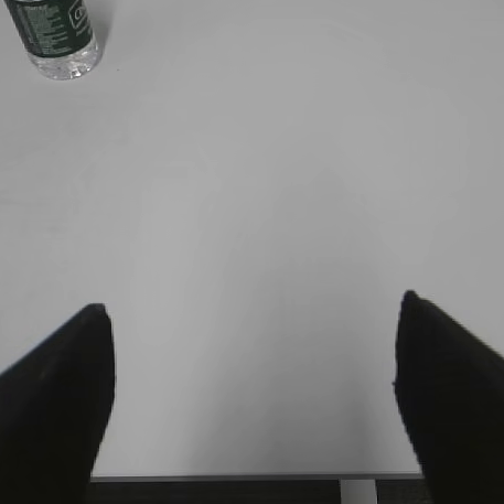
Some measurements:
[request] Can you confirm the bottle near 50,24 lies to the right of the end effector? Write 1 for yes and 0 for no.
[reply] 0
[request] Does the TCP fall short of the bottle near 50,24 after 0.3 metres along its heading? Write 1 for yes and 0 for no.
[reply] 1
